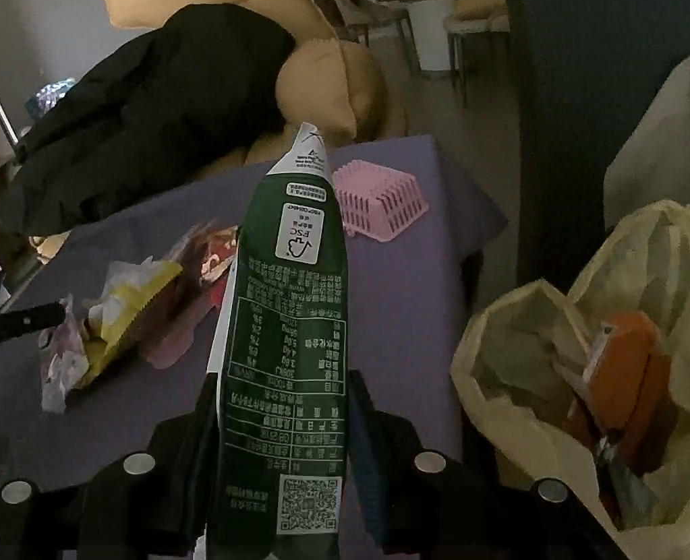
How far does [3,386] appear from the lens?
28.1cm

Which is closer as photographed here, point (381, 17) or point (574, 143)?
point (574, 143)

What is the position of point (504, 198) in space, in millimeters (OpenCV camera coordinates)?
(552, -275, 1343)

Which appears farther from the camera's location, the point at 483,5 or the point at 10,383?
the point at 483,5

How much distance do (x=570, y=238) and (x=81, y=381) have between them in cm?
49.9

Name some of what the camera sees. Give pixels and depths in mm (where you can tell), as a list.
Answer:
- yellowish trash bag (686, 503)
- purple table (416, 300): 252 mm
- flattened dark green carton (281, 368): 105 mm
- pink slotted basket (379, 206): 299 mm
- black coat (160, 112): 606 mm

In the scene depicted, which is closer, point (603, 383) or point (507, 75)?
point (603, 383)

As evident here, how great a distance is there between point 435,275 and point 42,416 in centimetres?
30.5

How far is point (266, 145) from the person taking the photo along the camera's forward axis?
26.12 inches

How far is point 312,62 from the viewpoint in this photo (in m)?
0.566

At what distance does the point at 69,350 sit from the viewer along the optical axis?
24.3 centimetres

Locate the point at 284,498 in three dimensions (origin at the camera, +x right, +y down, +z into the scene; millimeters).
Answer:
(-13, 53, 90)

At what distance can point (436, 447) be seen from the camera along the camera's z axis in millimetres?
177

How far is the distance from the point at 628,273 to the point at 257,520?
284 millimetres

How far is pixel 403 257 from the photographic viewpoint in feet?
0.941

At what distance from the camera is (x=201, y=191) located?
487 mm

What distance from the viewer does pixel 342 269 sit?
124 millimetres

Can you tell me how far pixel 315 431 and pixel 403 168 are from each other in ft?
1.099
